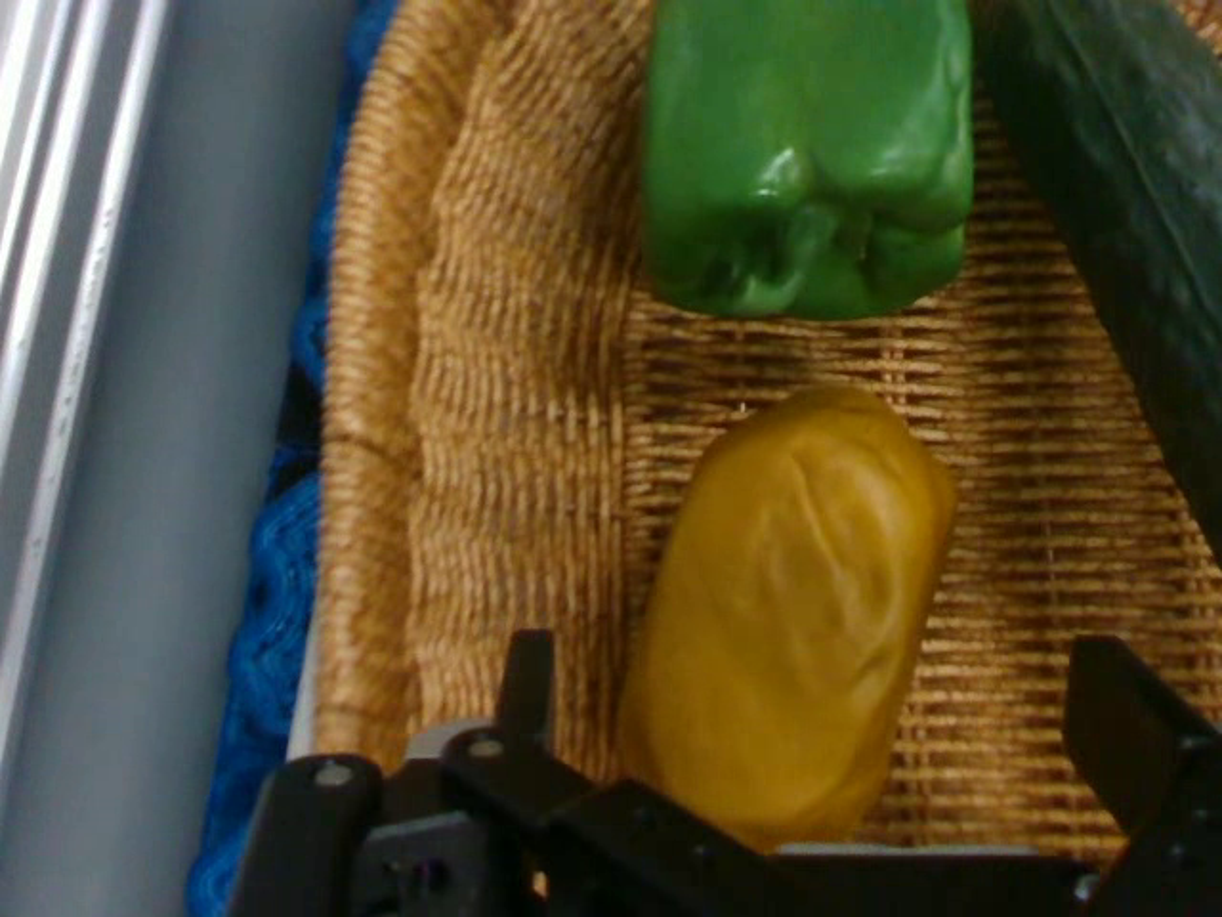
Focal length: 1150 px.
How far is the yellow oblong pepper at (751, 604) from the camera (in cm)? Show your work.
Physical size ≈ 4.7 cm
Endpoints: (655, 579), (917, 649)
Size in pixels = sqrt((917 - 655)^2 + (649 - 579)^2) = 271 px
Distance from the camera = focal length * physical size / size in pixels = 1150 * 4.7 / 271 = 19.9 cm
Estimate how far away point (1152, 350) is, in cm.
20.6
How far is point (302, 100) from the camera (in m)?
0.57
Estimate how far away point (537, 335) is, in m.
0.26
